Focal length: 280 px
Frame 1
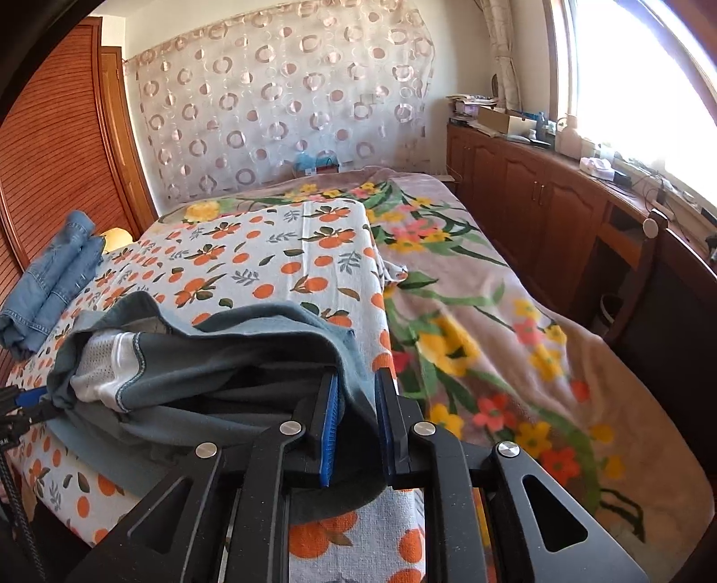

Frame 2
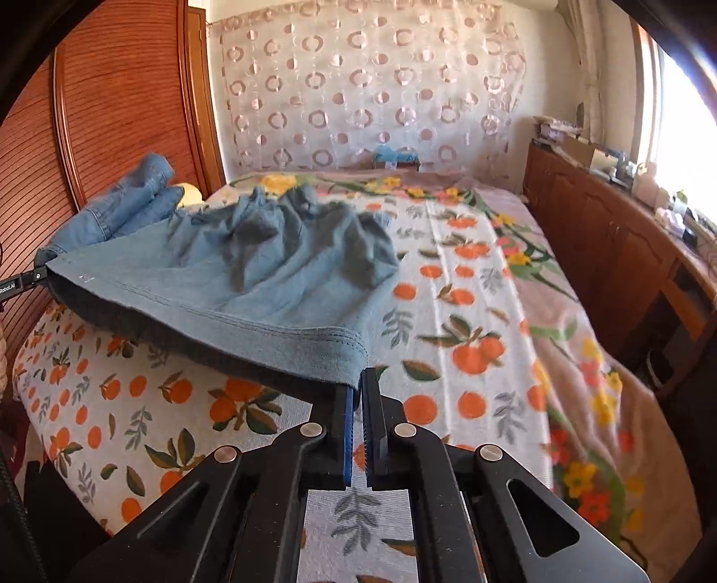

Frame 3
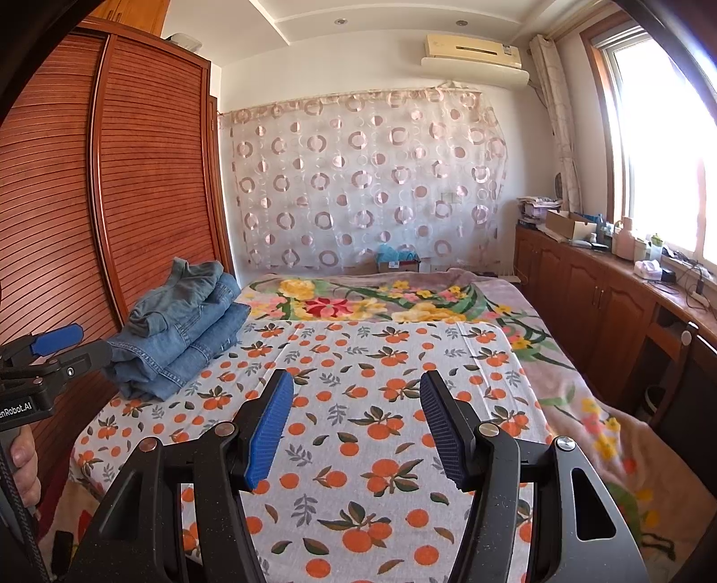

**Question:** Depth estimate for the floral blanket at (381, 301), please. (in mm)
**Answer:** approx. 1155 mm

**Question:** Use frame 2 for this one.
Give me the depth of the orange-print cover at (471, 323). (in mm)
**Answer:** approx. 175 mm

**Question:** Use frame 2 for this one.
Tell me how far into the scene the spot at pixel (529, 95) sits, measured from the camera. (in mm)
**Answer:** approx. 1124 mm

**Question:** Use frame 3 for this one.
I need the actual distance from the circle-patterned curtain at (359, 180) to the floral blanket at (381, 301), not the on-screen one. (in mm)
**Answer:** approx. 1070 mm

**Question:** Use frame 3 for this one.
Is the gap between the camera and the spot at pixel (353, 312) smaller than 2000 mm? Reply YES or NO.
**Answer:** YES

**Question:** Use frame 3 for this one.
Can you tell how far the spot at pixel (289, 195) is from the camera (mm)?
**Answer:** approx. 1878 mm

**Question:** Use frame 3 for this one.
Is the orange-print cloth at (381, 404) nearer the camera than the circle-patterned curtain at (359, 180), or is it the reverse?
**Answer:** the orange-print cloth

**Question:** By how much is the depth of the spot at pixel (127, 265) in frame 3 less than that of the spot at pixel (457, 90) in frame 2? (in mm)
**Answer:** 608 mm

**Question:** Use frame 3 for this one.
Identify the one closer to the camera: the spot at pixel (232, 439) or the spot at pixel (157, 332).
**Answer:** the spot at pixel (232, 439)

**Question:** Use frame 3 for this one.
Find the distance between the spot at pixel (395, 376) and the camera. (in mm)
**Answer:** approx. 363 mm

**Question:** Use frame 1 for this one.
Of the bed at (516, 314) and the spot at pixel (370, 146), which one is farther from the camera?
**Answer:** the spot at pixel (370, 146)

